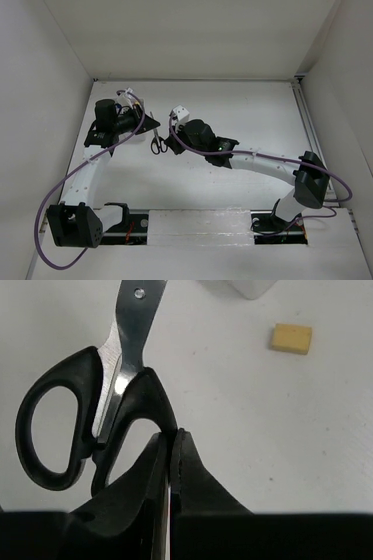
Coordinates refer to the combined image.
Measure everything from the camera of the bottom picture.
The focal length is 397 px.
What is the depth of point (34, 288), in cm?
46.3
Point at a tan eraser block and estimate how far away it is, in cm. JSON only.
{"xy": [291, 337], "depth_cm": 35.0}
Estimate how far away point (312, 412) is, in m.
0.337
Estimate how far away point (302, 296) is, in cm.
37.0
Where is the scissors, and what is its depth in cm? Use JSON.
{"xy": [121, 374], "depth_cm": 14.4}
